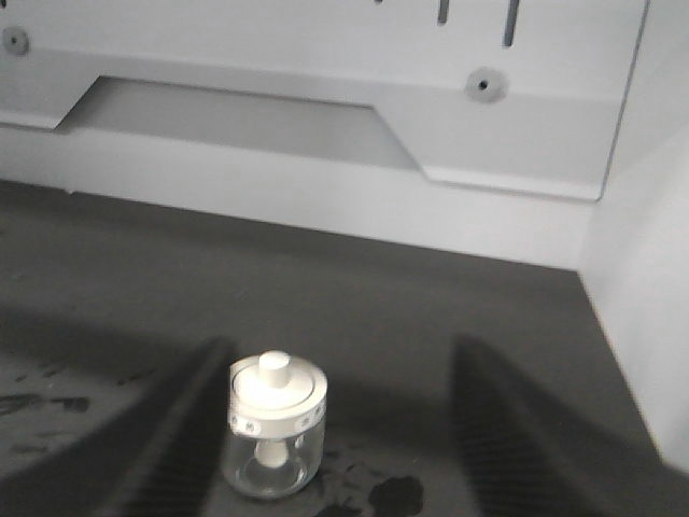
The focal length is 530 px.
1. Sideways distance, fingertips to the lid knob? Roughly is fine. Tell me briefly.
Something like 50 millimetres left.
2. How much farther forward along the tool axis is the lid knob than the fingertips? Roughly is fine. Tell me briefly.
The lid knob is 238 millimetres ahead.
